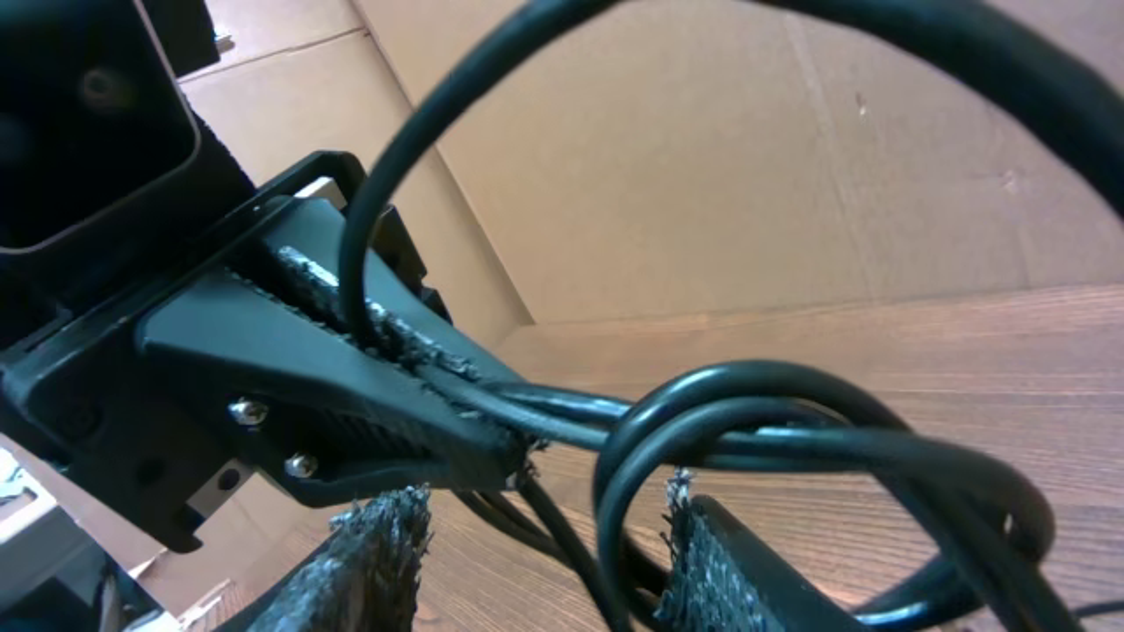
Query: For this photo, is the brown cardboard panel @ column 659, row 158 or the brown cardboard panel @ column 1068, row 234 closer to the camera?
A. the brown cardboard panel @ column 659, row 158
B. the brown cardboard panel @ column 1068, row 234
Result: B
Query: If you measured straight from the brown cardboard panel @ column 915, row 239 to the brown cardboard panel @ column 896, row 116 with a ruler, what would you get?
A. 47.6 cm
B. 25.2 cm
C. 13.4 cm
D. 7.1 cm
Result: C
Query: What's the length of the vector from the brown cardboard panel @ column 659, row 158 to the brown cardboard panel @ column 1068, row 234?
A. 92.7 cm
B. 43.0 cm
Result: B
